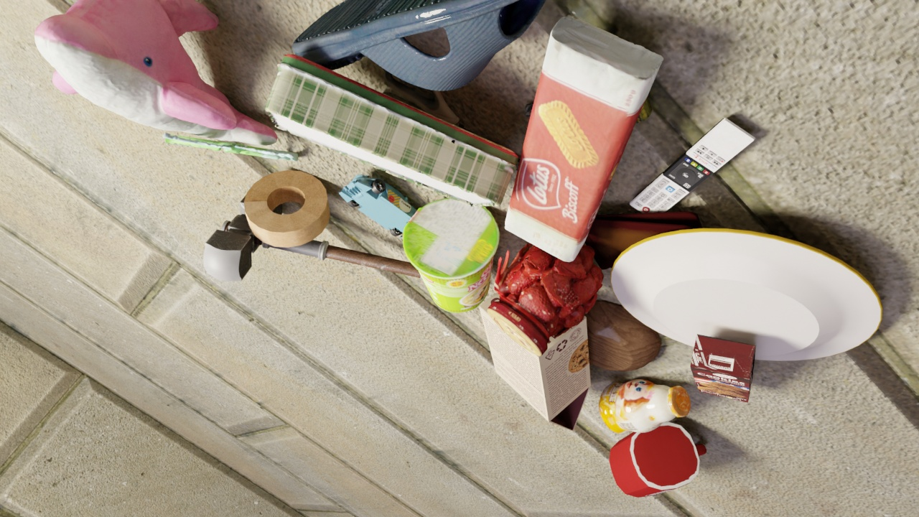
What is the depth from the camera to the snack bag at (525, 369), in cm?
77.8
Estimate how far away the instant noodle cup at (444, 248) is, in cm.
71.2
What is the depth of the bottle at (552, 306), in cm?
65.0
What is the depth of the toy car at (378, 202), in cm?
73.2
